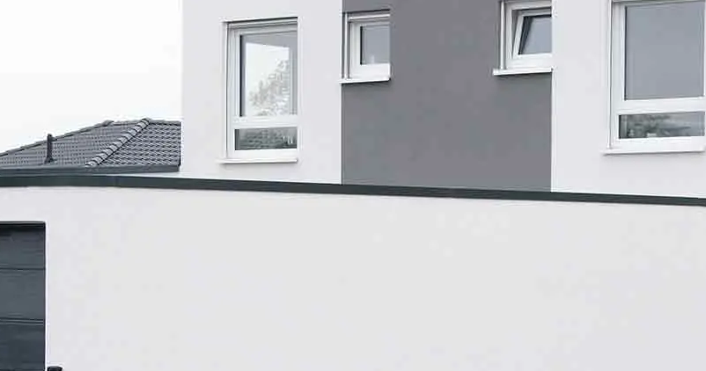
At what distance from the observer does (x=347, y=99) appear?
1968 cm

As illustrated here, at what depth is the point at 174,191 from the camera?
30.5ft

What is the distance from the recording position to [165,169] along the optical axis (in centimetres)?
2265

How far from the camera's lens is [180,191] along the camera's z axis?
934 cm

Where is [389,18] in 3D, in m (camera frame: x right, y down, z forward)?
(0.41, -1.86, 19.46)

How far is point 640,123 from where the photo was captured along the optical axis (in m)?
17.3

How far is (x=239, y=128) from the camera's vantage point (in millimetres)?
20886

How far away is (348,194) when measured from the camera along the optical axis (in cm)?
1024

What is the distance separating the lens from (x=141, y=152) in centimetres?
2565

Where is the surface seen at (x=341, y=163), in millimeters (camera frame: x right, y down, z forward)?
(-132, -242, 19580)

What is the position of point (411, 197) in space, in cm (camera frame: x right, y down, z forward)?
(36, 7, 1059)

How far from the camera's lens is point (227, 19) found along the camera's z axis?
20833 millimetres
